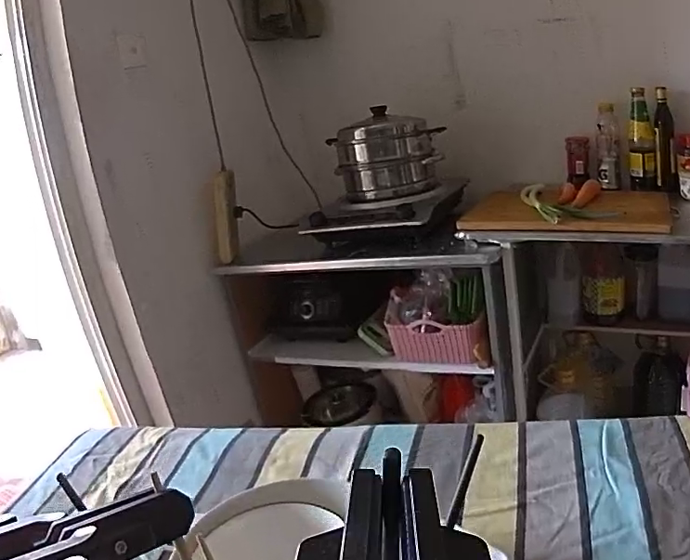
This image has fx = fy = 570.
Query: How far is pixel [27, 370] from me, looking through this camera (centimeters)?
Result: 304.5
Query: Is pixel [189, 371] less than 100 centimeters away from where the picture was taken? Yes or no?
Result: no
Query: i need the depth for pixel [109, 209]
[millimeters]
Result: 1197
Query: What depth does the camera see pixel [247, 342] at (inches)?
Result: 61.6
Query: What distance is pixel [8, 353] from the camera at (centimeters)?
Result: 336.4
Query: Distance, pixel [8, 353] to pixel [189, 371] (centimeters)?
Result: 272.6
